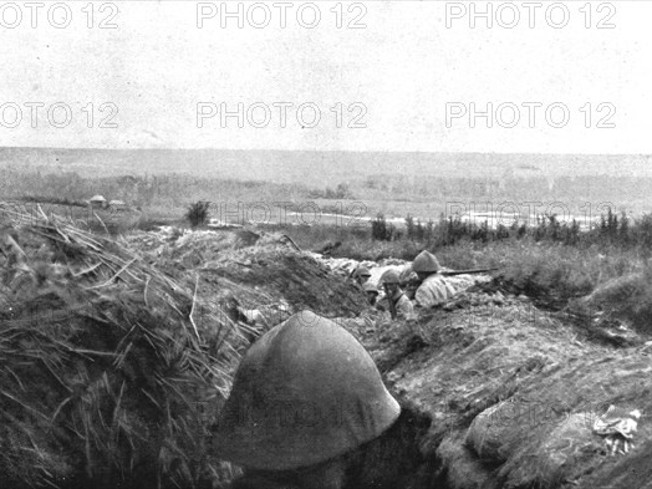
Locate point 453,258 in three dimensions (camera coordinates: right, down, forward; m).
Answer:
(2.61, 0.28, 21.02)

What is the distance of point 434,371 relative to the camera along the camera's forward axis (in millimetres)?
6036

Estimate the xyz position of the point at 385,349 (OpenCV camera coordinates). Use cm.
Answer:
(37, 66, 650)

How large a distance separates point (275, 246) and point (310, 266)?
369mm

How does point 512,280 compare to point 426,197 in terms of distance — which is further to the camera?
point 426,197

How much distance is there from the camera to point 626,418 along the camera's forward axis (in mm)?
4009

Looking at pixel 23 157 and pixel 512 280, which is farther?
pixel 512 280

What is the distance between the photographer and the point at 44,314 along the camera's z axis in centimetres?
363

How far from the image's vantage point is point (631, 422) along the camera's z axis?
13.0ft

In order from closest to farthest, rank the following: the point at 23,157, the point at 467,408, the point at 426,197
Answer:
the point at 467,408 → the point at 23,157 → the point at 426,197

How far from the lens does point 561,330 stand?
6820 mm

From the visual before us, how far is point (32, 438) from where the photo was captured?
138 inches

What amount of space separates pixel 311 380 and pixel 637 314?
39.0 feet

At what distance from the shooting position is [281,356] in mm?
2892

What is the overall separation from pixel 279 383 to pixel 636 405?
1880 mm

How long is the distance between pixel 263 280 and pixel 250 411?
503cm

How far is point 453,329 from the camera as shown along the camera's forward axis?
21.1ft

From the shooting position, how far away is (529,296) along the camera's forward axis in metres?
12.8

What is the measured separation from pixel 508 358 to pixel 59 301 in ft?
9.27

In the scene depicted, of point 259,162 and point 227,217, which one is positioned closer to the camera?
point 227,217

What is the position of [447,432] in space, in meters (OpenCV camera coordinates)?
(0.61, 0.95, 5.17)

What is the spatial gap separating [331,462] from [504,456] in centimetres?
174

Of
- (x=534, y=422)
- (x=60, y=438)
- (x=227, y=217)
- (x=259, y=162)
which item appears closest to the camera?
(x=60, y=438)
